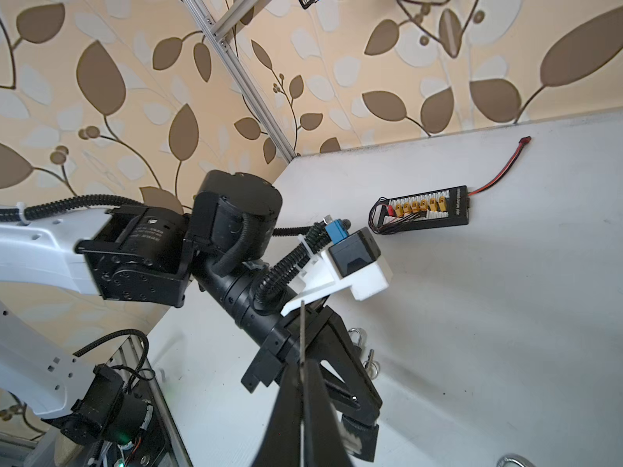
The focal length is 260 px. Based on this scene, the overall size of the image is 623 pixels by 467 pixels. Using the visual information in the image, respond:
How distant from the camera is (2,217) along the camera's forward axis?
210 mm

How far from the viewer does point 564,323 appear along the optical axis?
272mm

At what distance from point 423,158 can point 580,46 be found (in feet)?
0.85

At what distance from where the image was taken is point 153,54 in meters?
0.68

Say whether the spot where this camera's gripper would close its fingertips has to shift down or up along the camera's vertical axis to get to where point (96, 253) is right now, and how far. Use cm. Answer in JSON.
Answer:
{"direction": "up", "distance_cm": 3.3}

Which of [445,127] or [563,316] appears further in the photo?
[445,127]

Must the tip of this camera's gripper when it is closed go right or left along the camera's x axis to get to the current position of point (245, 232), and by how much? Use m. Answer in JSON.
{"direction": "left", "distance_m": 0.048}

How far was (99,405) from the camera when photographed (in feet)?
1.31

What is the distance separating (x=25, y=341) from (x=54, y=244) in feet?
0.75

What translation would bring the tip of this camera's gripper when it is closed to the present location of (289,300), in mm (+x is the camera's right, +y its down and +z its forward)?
(-16, 8, 140)

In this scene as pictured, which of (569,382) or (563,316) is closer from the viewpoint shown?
(569,382)

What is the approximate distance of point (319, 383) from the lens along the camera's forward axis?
8.1 centimetres

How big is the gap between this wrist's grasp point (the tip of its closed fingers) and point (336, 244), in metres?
0.12

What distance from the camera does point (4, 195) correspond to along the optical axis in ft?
1.73

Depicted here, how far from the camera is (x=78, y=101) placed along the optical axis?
588 millimetres

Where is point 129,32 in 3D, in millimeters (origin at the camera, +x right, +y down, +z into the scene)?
(-462, -479, 638)

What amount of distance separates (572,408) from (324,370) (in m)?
0.21

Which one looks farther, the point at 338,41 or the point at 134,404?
the point at 338,41

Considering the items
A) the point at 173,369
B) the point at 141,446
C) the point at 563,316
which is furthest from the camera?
the point at 173,369

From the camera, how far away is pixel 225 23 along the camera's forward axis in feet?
2.28

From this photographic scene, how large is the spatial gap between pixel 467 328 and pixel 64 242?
407 millimetres

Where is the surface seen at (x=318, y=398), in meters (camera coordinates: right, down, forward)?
(0.002, 0.043, 0.075)

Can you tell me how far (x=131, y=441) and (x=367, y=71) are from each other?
0.82 meters

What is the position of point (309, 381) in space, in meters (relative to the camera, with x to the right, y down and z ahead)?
(-0.001, 0.042, 0.081)

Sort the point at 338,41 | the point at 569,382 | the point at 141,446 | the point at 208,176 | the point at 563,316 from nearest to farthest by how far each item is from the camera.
the point at 208,176 → the point at 569,382 → the point at 563,316 → the point at 141,446 → the point at 338,41

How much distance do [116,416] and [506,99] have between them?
0.85 meters

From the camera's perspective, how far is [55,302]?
59.9cm
